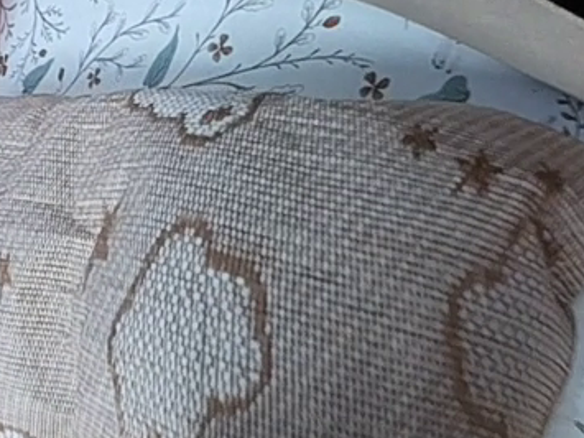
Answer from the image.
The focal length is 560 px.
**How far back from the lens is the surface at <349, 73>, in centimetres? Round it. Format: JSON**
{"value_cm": 23}

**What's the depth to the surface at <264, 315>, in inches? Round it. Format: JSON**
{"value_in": 4}

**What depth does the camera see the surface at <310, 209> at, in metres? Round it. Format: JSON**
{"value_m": 0.12}

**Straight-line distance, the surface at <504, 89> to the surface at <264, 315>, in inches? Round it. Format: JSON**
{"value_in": 5}

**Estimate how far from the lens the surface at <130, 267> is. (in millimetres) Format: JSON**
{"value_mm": 133}

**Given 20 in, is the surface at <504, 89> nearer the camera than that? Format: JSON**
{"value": true}

